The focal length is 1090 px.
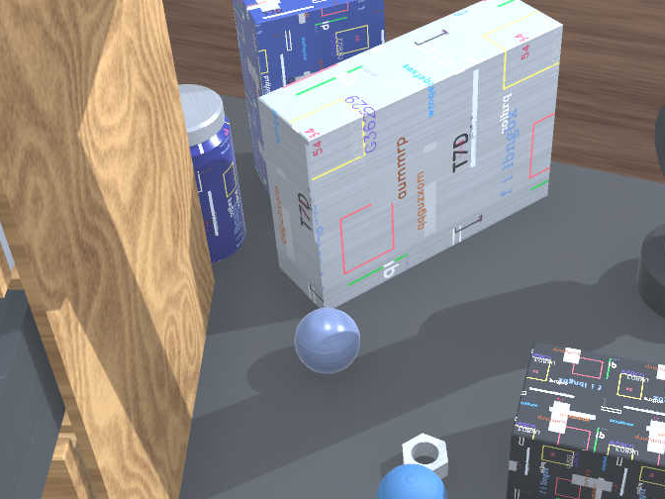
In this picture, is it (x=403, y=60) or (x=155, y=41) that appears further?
(x=403, y=60)

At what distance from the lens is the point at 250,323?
755mm

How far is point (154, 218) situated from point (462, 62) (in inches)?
9.21

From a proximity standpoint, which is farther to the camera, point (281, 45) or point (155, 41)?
point (281, 45)

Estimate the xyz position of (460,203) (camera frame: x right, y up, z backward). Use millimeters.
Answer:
(91, 33, -777)

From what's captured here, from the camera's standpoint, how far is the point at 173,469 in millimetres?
638

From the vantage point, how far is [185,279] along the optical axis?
0.684 metres

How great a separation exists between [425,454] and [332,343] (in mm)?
90

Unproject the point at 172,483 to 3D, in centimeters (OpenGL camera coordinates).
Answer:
(-9.3, -13.7, -63.5)

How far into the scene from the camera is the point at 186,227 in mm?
691

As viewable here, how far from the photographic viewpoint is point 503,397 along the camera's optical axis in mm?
693

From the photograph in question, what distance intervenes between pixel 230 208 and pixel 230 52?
66.2cm

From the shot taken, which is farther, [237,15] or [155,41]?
[237,15]

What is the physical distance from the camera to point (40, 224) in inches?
16.26

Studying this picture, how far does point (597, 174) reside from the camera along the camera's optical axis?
2.790 feet

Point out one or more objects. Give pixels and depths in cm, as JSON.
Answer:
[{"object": "ball", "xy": [327, 341], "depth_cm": 68.8}, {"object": "box", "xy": [411, 147], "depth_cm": 71.4}, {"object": "nut", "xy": [427, 449], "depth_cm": 65.9}]

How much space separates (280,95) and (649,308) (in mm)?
287

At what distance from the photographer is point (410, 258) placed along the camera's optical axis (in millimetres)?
779
